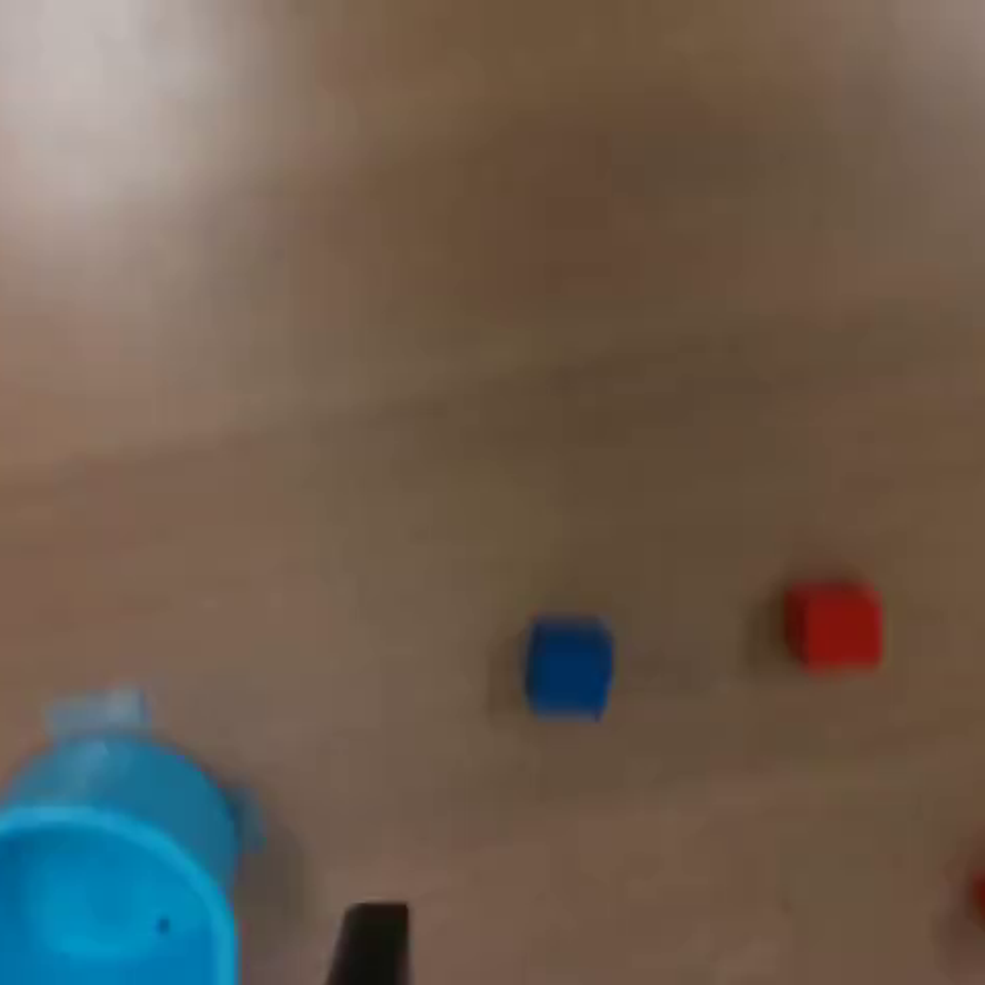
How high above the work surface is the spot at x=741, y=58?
0.0 cm
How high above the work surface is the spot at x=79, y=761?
2.5 cm
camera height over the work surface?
41.6 cm
